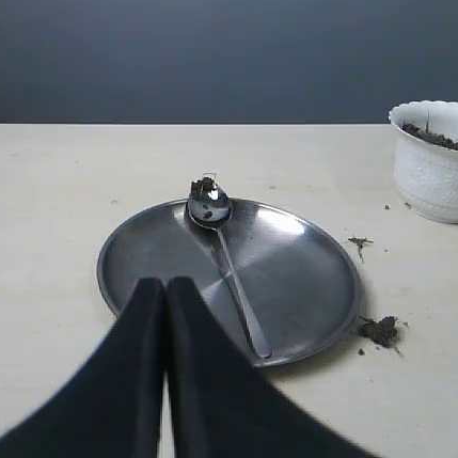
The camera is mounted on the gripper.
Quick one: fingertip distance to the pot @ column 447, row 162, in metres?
0.417 m
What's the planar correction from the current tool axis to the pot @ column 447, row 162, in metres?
right 0.246 m; down 0.075 m
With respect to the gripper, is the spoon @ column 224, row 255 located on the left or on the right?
right
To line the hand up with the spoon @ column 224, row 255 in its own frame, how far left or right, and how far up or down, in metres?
right 0.054 m; down 0.144 m
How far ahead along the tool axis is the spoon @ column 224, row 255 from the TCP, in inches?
11.4 in
